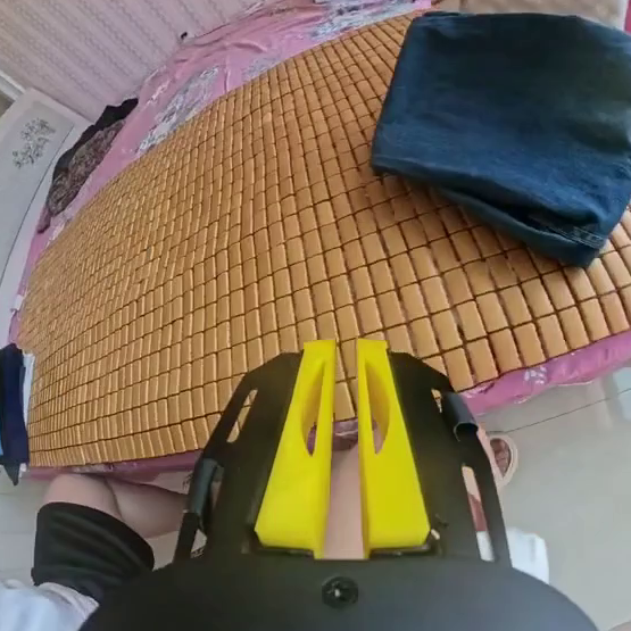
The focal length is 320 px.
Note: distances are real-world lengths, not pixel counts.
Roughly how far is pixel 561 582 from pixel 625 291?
749 mm

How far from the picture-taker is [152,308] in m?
0.52

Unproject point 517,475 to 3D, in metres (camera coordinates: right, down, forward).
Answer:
(0.474, 0.374, 0.593)

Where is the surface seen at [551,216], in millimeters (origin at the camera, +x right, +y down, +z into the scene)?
(212, -95, 233)

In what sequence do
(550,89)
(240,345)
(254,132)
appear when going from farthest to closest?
(254,132)
(240,345)
(550,89)

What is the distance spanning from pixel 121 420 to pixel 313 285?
405 mm

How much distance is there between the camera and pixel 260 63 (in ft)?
2.40

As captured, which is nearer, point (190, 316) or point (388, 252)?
point (388, 252)

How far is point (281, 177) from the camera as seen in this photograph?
482mm

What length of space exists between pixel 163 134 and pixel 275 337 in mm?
842

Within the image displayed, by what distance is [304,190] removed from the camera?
446 millimetres

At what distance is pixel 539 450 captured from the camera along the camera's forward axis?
1.949 ft

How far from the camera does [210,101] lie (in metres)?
0.76

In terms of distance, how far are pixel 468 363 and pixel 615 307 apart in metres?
0.16

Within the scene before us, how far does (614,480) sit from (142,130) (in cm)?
177.5

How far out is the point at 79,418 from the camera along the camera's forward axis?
1.794ft

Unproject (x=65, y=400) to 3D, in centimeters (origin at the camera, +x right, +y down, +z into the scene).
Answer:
(-58.8, 18.4, 60.0)

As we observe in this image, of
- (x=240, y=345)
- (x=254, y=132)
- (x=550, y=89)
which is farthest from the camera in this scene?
(x=254, y=132)

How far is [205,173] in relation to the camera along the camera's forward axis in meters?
0.61

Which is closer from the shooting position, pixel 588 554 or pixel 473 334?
pixel 473 334

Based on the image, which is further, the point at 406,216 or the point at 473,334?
the point at 406,216

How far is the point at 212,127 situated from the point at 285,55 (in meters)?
0.29

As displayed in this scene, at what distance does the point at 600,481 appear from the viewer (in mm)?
493
